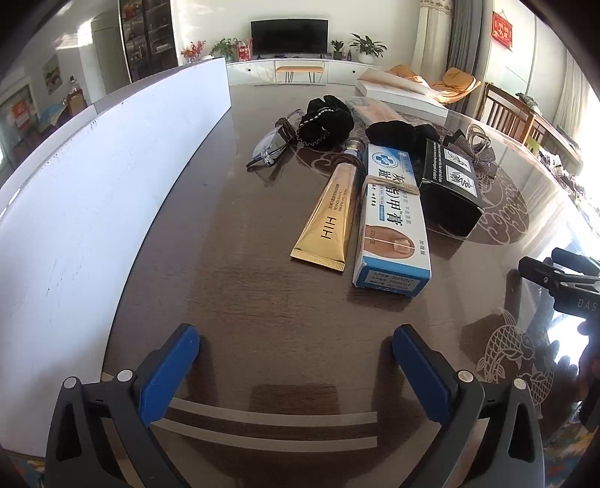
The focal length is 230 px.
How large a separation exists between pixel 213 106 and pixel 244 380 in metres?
0.331

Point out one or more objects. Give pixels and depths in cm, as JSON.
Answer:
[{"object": "brown worktop", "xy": [233, 300], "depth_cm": 12.6}]

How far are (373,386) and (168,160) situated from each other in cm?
23.2

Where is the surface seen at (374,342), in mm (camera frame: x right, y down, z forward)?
(43, 43, 111)

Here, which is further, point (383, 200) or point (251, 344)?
point (383, 200)

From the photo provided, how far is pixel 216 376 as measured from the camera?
0.332 feet

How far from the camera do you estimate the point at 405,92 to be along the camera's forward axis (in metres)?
0.380

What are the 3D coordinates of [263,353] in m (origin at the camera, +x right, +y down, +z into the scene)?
(-0.015, 0.047, 0.109)

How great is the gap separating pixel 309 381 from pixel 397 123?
0.228 metres

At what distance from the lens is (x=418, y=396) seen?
7.3cm

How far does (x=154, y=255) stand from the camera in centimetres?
14.5

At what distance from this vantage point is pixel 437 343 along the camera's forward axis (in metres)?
0.108

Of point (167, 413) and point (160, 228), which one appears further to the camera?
point (160, 228)

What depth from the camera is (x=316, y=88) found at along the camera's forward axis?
1.378 feet

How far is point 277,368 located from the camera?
105mm

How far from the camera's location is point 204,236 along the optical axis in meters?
0.155

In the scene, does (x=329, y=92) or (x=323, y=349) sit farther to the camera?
(x=329, y=92)

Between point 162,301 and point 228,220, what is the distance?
0.246 feet
